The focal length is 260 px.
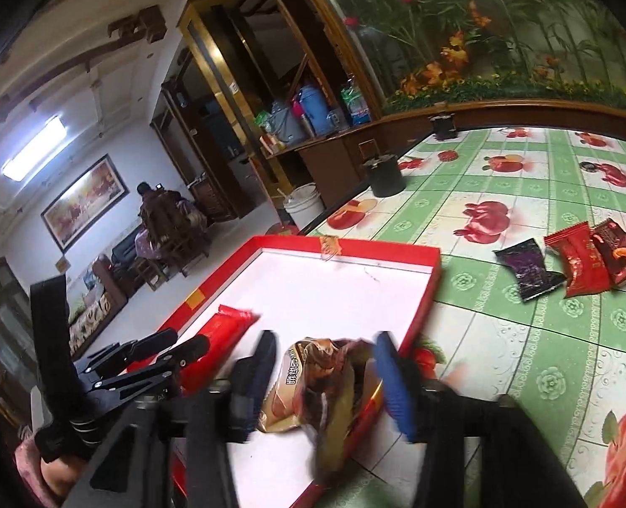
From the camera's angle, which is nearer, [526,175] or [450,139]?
[526,175]

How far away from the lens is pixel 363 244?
255 millimetres

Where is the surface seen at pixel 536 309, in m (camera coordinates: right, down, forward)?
(0.165, 0.038, 0.133)

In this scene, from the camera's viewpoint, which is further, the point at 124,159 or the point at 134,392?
the point at 124,159

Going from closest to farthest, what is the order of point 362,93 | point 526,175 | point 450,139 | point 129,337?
1. point 526,175
2. point 450,139
3. point 362,93
4. point 129,337

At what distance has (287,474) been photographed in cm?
12.0

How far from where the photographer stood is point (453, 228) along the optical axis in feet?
0.830

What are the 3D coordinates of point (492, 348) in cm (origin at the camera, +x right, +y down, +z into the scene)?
(12.0, 6.2, 13.4)

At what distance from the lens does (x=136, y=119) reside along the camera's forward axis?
3.614m

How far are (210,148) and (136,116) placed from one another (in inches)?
87.09

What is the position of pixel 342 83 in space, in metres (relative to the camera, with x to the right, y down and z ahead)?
(0.174, -1.094, 1.385)

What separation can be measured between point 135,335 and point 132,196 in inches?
111.42

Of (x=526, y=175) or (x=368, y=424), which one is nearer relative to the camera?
(x=368, y=424)

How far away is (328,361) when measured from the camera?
124mm

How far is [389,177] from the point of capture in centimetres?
37.2

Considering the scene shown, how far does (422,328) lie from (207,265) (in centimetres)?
296.8

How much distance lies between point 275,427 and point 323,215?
0.330 m

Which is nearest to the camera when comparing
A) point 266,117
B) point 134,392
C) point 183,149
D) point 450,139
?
point 134,392

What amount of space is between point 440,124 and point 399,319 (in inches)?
21.15

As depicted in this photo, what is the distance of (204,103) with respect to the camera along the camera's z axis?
3450mm

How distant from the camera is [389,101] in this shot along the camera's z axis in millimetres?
1264

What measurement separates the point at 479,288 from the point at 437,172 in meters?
0.277

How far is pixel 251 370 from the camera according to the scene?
9.0 centimetres
